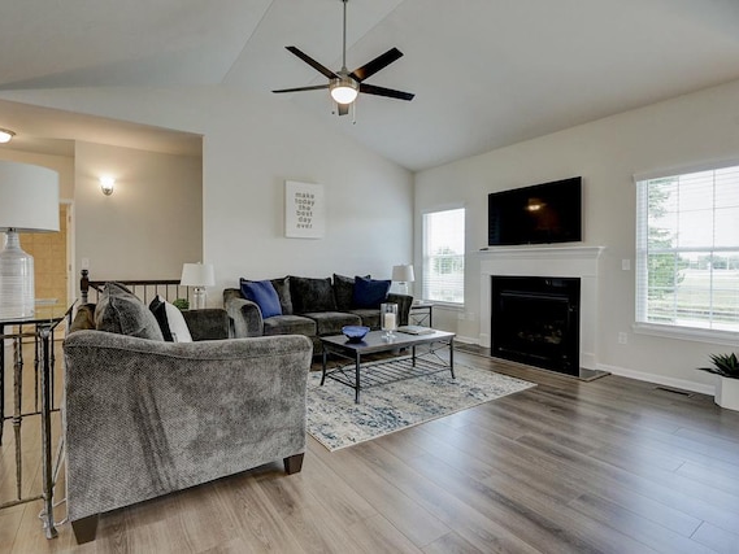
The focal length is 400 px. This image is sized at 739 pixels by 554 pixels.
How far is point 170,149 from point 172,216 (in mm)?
895

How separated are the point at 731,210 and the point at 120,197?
6636 millimetres

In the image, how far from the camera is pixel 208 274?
4.36 metres

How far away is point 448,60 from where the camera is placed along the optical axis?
3.96m

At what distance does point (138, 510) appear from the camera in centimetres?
186

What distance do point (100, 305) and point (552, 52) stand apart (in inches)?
156

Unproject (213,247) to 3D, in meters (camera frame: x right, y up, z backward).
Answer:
(-1.93, 0.37, -4.89)

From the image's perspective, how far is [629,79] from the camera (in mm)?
3598

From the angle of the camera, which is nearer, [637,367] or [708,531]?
[708,531]

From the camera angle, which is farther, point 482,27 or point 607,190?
point 607,190

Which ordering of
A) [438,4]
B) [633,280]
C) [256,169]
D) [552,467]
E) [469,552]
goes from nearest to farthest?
[469,552], [552,467], [438,4], [633,280], [256,169]

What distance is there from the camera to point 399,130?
5.47 meters

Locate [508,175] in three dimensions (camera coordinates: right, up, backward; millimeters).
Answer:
(1816, 1325, -5215)

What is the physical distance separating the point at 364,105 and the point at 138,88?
258cm

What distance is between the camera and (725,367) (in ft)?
10.6

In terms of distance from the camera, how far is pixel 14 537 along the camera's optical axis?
164 centimetres

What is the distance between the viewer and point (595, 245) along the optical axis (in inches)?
171

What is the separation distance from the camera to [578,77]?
12.2 feet

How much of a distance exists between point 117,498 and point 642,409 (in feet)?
11.8

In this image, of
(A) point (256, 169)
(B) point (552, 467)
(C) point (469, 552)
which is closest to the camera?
(C) point (469, 552)

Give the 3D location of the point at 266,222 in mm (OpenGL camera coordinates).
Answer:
(-1367, 726, -5278)

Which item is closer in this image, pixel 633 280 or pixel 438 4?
pixel 438 4

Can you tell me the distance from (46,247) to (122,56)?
4264 mm
